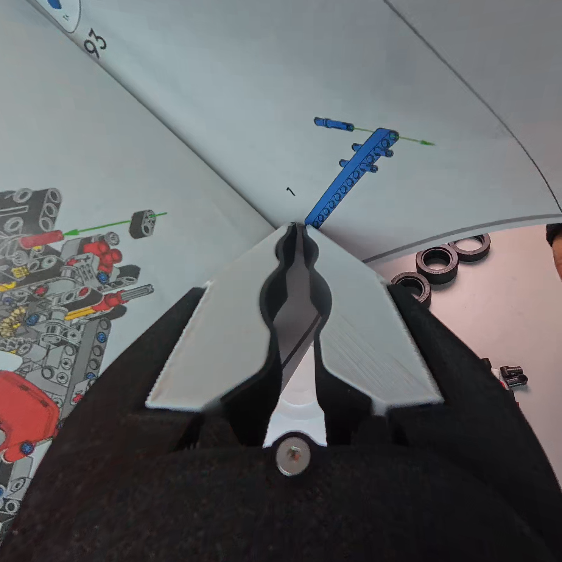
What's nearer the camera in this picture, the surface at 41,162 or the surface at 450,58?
The surface at 450,58
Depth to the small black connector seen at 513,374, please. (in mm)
251mm
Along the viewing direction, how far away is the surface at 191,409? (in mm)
66mm
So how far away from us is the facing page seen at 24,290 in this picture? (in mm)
111mm
